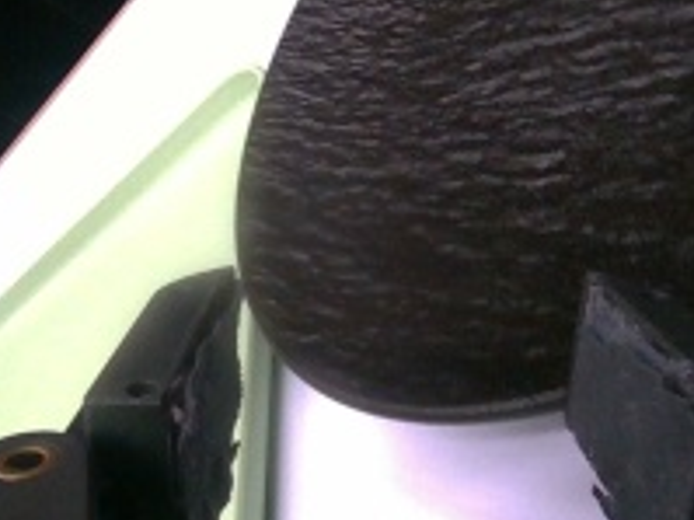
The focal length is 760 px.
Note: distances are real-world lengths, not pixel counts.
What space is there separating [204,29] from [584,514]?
33.9 cm

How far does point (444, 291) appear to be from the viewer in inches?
6.22

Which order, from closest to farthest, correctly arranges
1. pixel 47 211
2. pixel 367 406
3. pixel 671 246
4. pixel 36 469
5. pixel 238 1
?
pixel 36 469 < pixel 671 246 < pixel 367 406 < pixel 238 1 < pixel 47 211

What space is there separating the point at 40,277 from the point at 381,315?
0.285 meters

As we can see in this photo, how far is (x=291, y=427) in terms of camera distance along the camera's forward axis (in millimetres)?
201

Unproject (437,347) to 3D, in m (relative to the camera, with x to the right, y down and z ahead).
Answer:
(0.018, 0.017, 0.147)

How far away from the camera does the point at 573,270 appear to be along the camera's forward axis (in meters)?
0.139

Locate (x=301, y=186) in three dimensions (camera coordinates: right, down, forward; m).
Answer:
(-0.013, -0.020, 0.214)

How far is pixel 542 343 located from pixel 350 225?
75mm

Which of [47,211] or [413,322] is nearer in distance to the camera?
[413,322]

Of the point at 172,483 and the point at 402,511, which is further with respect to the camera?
the point at 402,511

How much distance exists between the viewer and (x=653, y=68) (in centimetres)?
15.1

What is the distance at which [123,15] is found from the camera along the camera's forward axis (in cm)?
55.1

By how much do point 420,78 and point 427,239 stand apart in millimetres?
55

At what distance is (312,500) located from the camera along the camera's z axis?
0.183 m

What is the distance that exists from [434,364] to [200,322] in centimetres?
6.5

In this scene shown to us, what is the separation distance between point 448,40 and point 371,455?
0.111 meters

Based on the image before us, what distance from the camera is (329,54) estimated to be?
0.781 feet

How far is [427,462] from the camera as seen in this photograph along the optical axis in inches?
6.43

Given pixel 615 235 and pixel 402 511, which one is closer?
pixel 615 235

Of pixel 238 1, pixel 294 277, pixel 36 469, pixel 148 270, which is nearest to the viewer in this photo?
pixel 36 469

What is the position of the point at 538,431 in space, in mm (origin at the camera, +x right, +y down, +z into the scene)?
(37, 33, 147)

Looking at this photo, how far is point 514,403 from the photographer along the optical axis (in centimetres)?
10.9
